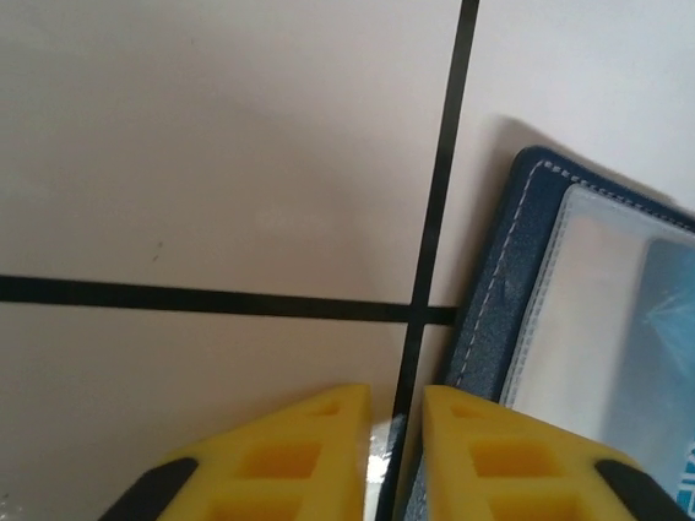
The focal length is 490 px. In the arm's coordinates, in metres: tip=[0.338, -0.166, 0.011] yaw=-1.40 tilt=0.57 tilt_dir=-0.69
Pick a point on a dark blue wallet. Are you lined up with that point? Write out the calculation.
Dark blue wallet: at (478, 359)
Going straight down, the gripper lands at: (390, 401)
Gap right in the picture ≈ 0.016 m
Gap up in the picture ≈ 0.008 m
Picture right, in the arm's axes = (cos(yaw), sin(yaw)) = (cos(-1.40), sin(-1.40)) = (0.170, -0.985)
Picture up, in the arm's axes = (-sin(yaw), cos(yaw)) = (0.985, 0.170)
Move = gap right * picture right + gap up * picture up = 0.016 * (0.170, -0.985) + 0.008 * (0.985, 0.170) = (0.011, -0.014) m
Target = tip + move = (0.338, -0.166) + (0.011, -0.014) = (0.349, -0.180) m
Length of the move = sqrt(0.011^2 + (-0.014)^2) = 0.018 m
Lined up (within 0.02 m)? 0.018 < 0.02, so yes
